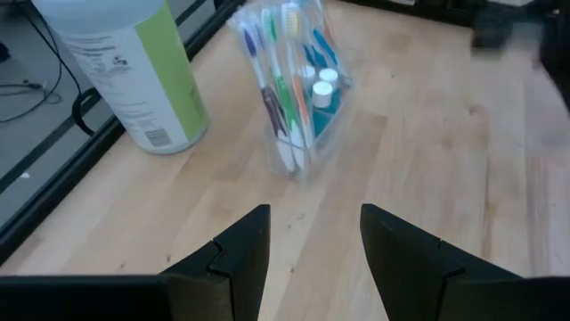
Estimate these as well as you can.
Operator: Please determine whether the spot at pixel <273, 150> is closer to the camera than the spot at pixel <455, 86>.
Robot: Yes.
Operator: Please determine whether the spot at pixel <297, 292> is closer to the camera than the spot at pixel <469, 101>.
Robot: Yes.
Operator: Please determine whether the spot at pixel <455, 28> is closer to the camera than the spot at pixel <316, 267>.
Robot: No.
Operator: Compute the depth of the spot at pixel <481, 97> in camera coordinates. [centimetres]
Robot: About 44.4 centimetres.
Operator: How far does the spot at pixel <316, 267> sit from the spot at pixel <455, 86>? [centimetres]
Robot: About 36.4 centimetres.
